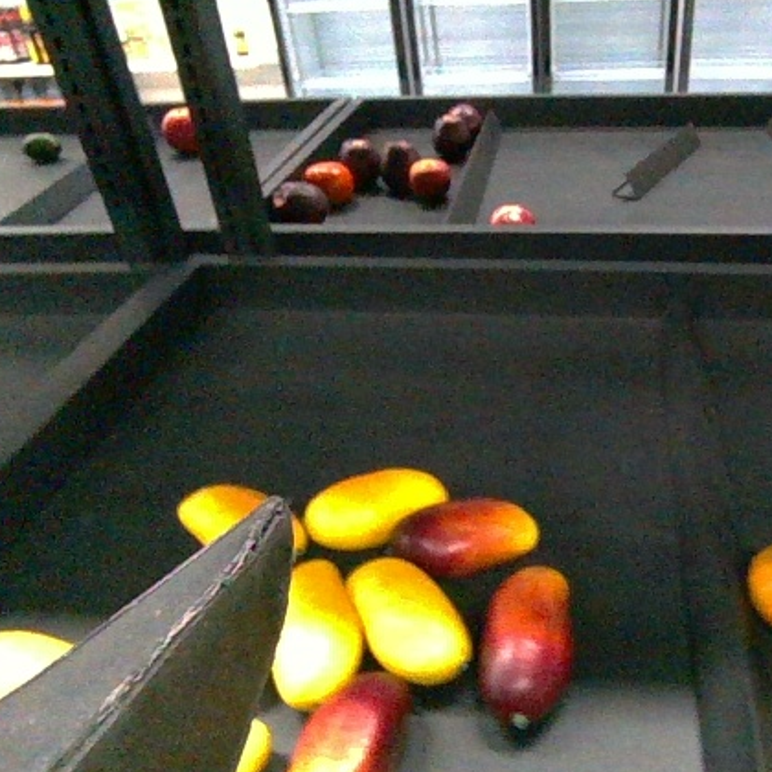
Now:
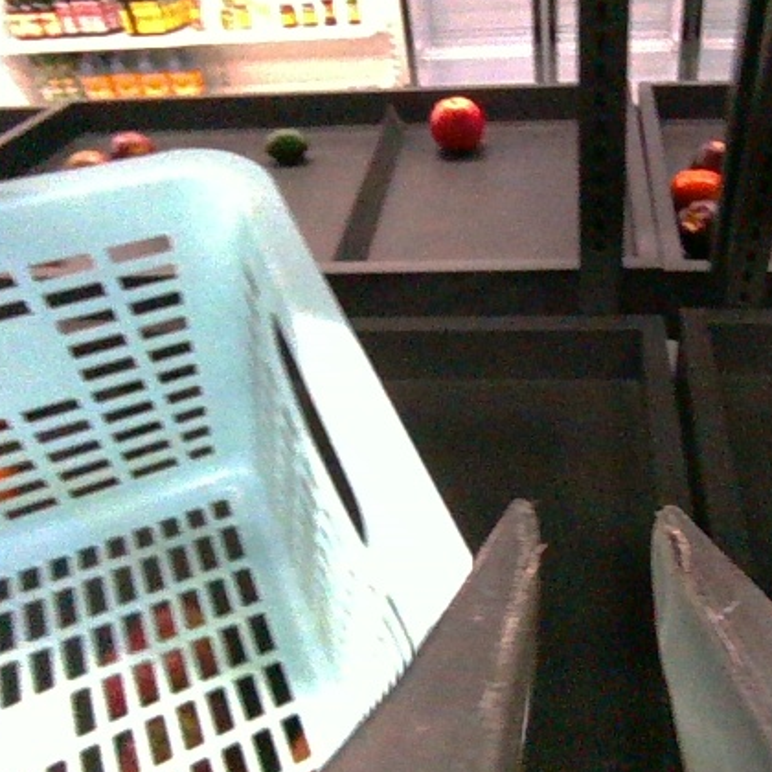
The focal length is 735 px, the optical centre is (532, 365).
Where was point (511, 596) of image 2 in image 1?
on the gripper
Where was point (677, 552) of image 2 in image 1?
on the gripper
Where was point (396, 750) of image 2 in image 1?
on the gripper
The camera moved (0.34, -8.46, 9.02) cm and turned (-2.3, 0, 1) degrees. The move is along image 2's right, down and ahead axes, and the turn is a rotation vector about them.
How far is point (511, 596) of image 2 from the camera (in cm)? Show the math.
In image 1: it moves with the camera, so can't triangulate
Depth by eye ≈ 7.7 cm
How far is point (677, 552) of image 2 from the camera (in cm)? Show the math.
In image 1: it moves with the camera, so can't triangulate
Depth by eye ≈ 8.6 cm
